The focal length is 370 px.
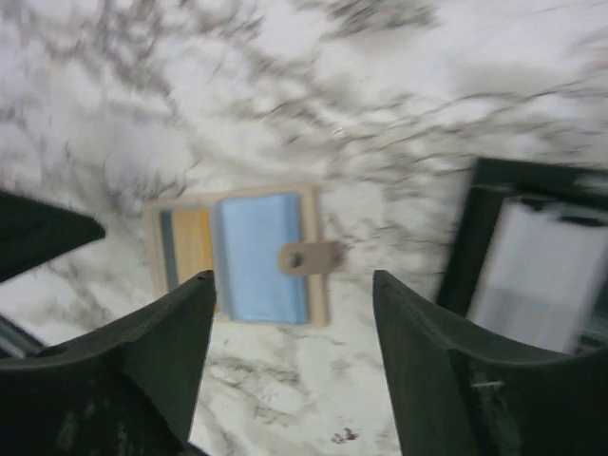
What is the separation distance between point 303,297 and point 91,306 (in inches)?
9.33

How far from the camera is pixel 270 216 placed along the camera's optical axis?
10.74 inches

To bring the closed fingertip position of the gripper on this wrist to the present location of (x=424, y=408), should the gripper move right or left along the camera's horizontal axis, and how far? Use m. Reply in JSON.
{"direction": "right", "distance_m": 0.033}

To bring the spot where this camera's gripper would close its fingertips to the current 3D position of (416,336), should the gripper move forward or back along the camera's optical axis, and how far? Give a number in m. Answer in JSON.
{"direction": "back", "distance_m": 0.059}

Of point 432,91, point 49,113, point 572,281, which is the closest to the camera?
point 572,281

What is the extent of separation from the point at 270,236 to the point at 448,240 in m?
0.122

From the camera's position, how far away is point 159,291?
12.80 inches

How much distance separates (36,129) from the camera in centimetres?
36.9

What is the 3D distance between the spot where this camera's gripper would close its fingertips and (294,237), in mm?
120

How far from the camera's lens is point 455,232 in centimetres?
19.9

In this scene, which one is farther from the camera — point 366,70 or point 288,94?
point 288,94

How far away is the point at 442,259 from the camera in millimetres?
237

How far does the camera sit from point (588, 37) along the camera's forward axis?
0.195 m

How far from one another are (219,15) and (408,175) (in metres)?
0.185

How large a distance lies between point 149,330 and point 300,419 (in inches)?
9.46

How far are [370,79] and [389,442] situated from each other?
0.252 metres

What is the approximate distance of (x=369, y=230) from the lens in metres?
0.253

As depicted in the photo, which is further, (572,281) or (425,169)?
(425,169)

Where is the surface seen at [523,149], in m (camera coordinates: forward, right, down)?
(0.212, 0.125, -0.047)

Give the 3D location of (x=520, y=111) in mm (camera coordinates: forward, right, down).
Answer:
(211, 122, -68)

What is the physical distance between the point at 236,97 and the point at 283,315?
0.549 ft

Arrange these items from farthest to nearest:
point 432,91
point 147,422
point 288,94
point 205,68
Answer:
point 205,68 > point 288,94 > point 432,91 > point 147,422

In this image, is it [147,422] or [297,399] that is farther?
[297,399]

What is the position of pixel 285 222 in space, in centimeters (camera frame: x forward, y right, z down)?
(26.9, -1.5, -0.6)

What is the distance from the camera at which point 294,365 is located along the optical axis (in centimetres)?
28.8

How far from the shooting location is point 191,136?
299 mm

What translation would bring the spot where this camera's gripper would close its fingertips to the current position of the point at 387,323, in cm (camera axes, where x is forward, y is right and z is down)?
(-2.7, 3.2, 1.1)
